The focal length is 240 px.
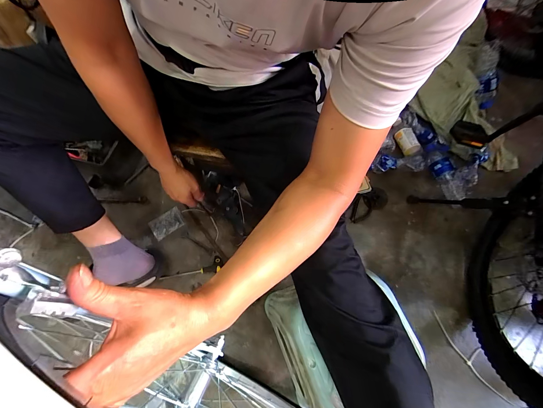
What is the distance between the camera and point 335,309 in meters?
0.393

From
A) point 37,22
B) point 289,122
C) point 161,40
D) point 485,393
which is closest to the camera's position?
point 161,40

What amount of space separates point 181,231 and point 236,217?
17.6 cm

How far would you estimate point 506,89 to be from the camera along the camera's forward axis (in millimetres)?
980

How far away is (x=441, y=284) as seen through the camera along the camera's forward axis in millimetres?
697

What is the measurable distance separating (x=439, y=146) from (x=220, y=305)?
891 millimetres

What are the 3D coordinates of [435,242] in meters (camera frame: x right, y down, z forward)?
(0.511, 0.121, 0.765)

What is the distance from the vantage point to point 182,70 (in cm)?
38.6

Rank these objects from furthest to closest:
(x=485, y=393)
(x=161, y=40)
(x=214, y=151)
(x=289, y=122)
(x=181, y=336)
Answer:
(x=485, y=393)
(x=214, y=151)
(x=289, y=122)
(x=161, y=40)
(x=181, y=336)

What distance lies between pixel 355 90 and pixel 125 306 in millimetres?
289

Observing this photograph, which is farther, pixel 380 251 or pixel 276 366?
pixel 380 251

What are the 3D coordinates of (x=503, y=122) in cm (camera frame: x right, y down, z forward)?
(84.7, -29.7, 89.5)

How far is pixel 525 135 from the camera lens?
784mm

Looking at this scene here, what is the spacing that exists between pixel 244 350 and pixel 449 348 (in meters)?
0.550

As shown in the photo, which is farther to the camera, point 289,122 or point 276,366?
point 276,366

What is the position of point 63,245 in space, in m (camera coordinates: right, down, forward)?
(-0.612, 0.121, 0.719)

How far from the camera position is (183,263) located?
711mm

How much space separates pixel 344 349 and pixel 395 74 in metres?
0.378

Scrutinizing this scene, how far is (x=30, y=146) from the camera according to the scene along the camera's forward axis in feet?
1.507

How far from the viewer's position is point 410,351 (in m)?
0.400

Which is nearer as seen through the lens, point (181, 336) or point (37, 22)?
point (181, 336)

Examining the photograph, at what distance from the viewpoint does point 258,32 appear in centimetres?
24.1

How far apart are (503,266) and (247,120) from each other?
72.4 cm
